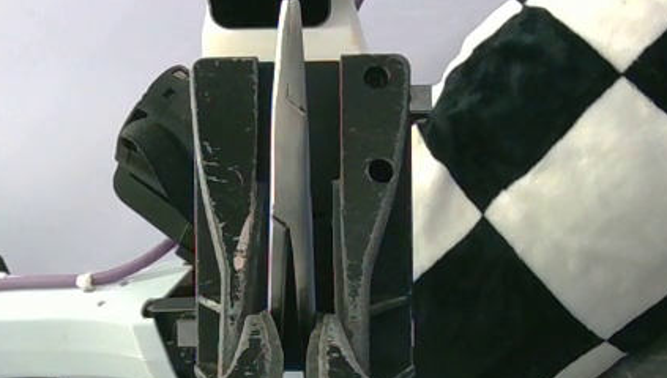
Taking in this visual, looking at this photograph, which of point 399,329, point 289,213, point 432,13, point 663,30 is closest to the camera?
point 289,213

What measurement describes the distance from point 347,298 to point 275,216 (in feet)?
0.09

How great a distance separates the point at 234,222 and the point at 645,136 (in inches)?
15.95

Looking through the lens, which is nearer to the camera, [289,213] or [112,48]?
[289,213]

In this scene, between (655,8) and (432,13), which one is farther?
(432,13)

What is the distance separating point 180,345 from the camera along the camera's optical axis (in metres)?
0.34

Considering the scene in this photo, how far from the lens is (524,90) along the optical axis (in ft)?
1.76

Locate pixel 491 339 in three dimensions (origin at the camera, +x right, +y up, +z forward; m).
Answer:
(0.128, -0.123, 0.552)

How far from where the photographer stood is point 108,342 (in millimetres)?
361

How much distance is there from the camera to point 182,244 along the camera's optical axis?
0.33 m

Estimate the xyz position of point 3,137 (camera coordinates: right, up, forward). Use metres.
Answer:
(-0.373, 0.057, 0.762)

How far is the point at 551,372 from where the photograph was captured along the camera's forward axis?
1.871 ft

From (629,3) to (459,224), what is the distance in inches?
7.91

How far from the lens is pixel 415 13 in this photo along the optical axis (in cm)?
71.3

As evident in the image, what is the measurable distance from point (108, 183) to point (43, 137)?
0.09m

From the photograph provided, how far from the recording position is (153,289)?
36.0cm

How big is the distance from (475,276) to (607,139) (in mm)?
141

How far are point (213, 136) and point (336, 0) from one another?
0.241 feet

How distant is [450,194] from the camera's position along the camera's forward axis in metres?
0.55

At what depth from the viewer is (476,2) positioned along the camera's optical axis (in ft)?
2.32

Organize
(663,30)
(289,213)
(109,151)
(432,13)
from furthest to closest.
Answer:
(109,151) > (432,13) > (663,30) > (289,213)

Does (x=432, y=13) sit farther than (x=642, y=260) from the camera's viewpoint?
Yes

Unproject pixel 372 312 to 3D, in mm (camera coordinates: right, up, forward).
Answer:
(12, -38, 205)
